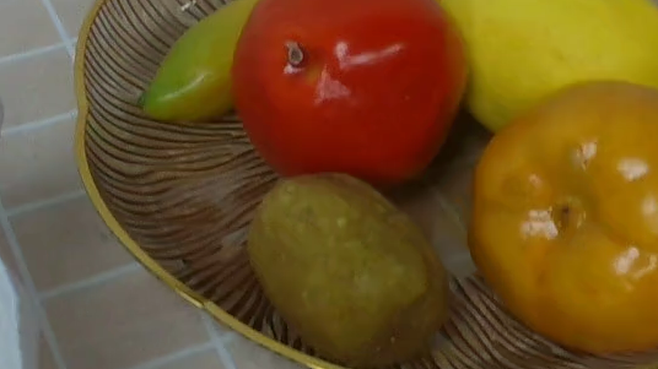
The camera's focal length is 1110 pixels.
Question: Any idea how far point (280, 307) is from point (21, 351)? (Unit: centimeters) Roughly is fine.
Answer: 10

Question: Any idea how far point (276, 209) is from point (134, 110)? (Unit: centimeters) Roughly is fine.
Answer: 9

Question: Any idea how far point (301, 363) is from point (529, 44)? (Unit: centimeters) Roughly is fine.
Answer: 12

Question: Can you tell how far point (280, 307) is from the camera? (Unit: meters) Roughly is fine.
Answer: 0.32

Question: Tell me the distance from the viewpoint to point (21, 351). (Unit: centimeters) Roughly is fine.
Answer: 23

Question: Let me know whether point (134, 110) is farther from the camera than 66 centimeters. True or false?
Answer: False.

